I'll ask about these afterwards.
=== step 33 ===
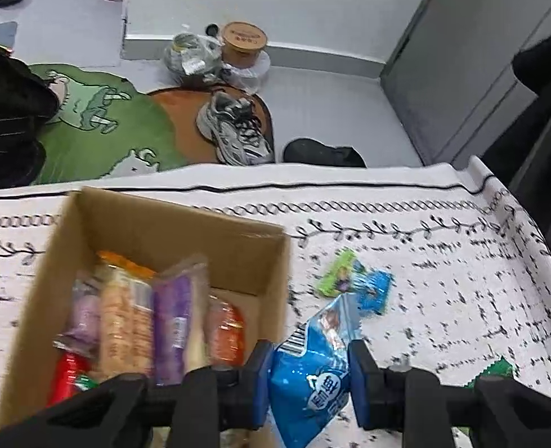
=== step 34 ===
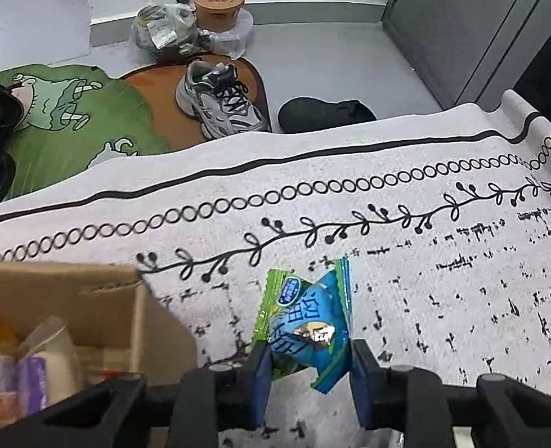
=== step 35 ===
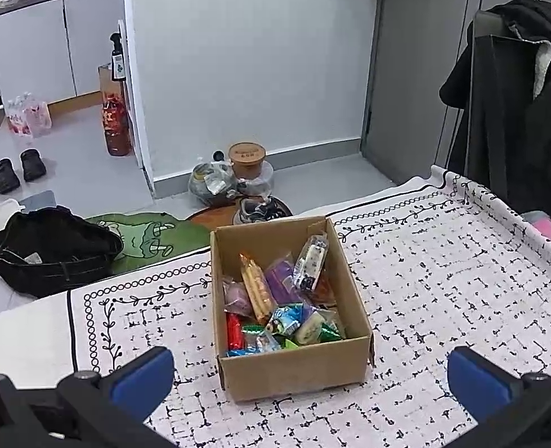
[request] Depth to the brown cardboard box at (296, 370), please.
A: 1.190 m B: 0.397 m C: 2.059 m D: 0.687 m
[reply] B
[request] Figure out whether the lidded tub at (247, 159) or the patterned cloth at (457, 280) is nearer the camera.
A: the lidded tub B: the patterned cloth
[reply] B
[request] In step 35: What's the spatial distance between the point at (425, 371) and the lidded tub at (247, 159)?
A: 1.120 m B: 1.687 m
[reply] A
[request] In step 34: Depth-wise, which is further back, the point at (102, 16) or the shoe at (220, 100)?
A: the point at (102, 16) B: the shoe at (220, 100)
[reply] A
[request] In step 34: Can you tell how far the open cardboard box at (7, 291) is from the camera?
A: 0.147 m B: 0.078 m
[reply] A
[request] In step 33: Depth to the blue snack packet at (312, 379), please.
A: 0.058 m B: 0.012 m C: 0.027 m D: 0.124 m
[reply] D
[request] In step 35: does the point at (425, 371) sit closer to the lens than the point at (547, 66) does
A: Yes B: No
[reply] A
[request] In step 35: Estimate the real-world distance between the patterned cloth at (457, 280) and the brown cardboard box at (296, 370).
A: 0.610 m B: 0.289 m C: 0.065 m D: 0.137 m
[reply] B
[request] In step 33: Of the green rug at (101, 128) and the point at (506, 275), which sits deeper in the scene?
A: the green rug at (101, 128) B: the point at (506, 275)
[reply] A
